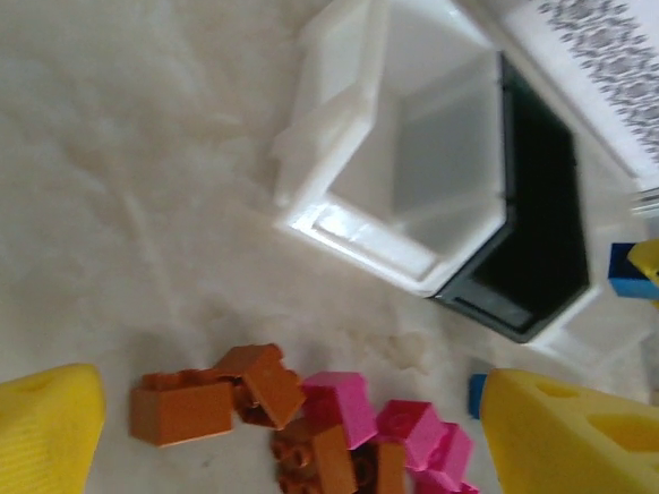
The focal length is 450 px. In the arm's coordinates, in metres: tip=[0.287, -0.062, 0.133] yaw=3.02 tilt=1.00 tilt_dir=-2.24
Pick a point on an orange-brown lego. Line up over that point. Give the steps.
Orange-brown lego: pixel (187, 405)
Spot straight below the gripper: (107, 386)
Offset right in the picture ≈ 0.021 m
Offset up in the picture ≈ -0.007 m
Picture right, in the arm's axes = (cos(yaw), sin(yaw)) = (cos(3.02), sin(3.02)) = (-0.993, 0.121)
Picture up, in the arm's axes = (-sin(yaw), cos(yaw)) = (-0.121, -0.993)
Move = offset right × picture right + offset up × picture up = 0.021 × (-0.993, 0.121) + (-0.007) × (-0.121, -0.993) = (-0.020, 0.009) m
Target = tip + move = (0.287, -0.062) + (-0.020, 0.009) = (0.267, -0.053) m
Distance to move = √((-0.020)² + 0.009²) = 0.022 m
Lined up already (within 0.02 m)? 0.022 ≥ 0.02, so no
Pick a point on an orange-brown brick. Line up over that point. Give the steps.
Orange-brown brick: pixel (313, 454)
Spot straight below the gripper: (107, 386)
Offset right in the picture ≈ 0.085 m
Offset up in the picture ≈ -0.029 m
Picture right, in the arm's axes = (cos(yaw), sin(yaw)) = (cos(3.02), sin(3.02)) = (-0.993, 0.121)
Picture up, in the arm's axes = (-sin(yaw), cos(yaw)) = (-0.121, -0.993)
Move = offset right × picture right + offset up × picture up = 0.085 × (-0.993, 0.121) + (-0.029) × (-0.121, -0.993) = (-0.081, 0.039) m
Target = tip + move = (0.287, -0.062) + (-0.081, 0.039) = (0.206, -0.023) m
Distance to move = √((-0.081)² + 0.039²) = 0.090 m
Lined up already (within 0.02 m)? 0.090 ≥ 0.02, so no
